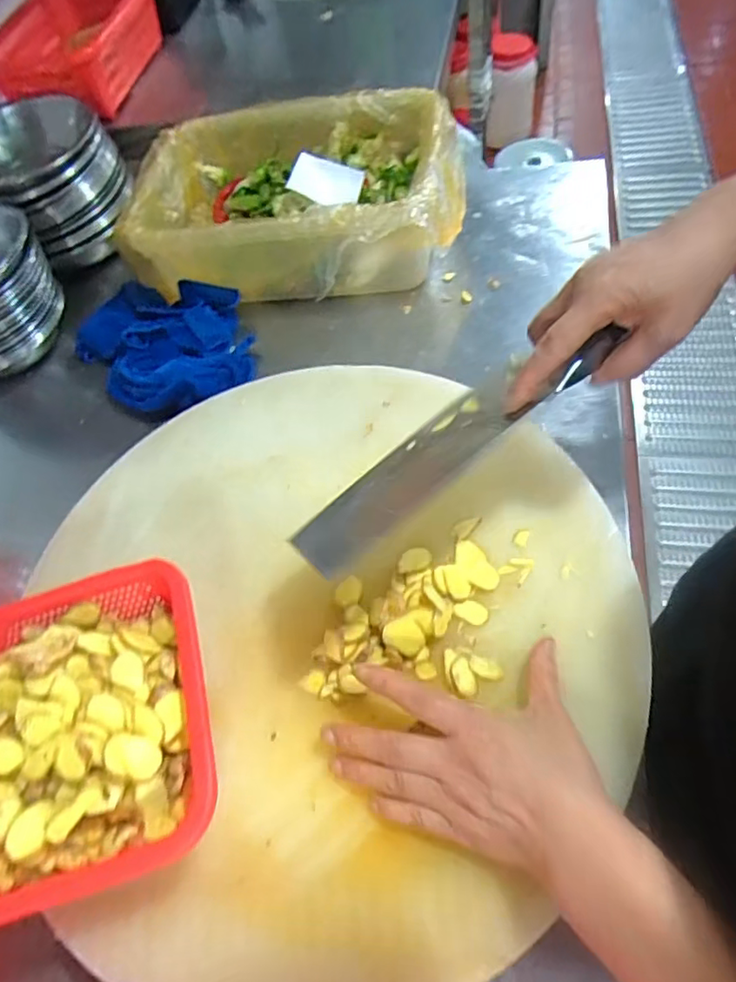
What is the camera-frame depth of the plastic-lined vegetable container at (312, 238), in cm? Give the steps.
Opposite edges: (116, 223), (466, 186)
True span parallel to the image plane ≈ 40.5 cm
Span in the image = √((466 − 116)² + (223 − 186)²) = 352 px
Focal length ≈ 580 px
Depth = focal length × true span / span in the image = 580 × 40.5 / 352 = 66.7 cm
